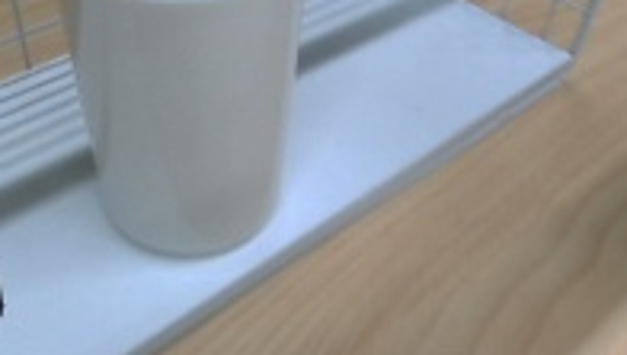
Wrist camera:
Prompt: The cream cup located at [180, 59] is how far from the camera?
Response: 188 millimeters, roughly.

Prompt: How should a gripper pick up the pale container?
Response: Close gently around its smooth sides and lift it straight up, keeping it upright in case there is something inside.

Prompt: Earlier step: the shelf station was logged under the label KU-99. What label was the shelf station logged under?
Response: The shelf station was logged under the label KU-99.

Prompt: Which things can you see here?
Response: There is an off-white cup-like container, a white board or shelf, some pale wire or slatted racking, and a wood-grain surface.

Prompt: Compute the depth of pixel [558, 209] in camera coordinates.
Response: It's about 301 millimeters away.

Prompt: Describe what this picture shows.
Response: A slightly blurry close-up shows a smooth, pale container standing on a flat white board, with pale racking behind it and a light wood-grain surface in front.

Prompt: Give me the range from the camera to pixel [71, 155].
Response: Estimated at 277 millimeters.

